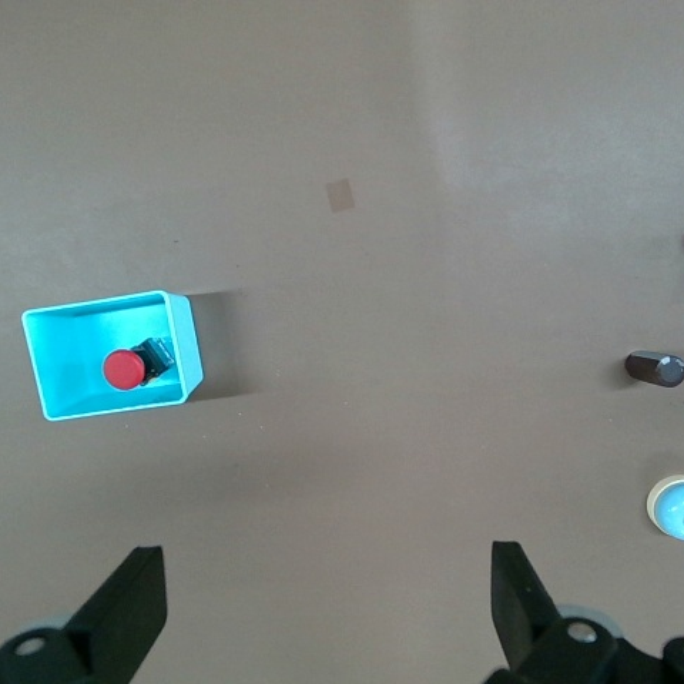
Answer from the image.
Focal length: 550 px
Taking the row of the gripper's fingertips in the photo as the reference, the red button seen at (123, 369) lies above it.
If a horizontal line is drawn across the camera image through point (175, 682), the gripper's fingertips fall above it.
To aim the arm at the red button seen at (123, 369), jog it 21.6 cm to the left and 1.2 cm up.
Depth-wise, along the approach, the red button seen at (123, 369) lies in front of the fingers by 34.8 cm.
